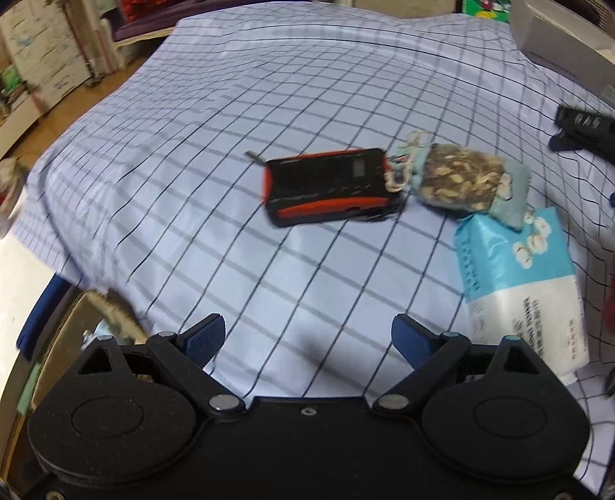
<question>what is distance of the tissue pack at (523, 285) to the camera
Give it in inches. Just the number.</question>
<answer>6.4</answer>
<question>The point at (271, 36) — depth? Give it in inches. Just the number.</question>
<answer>20.6</answer>
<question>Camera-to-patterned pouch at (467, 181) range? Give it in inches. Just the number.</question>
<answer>7.6</answer>
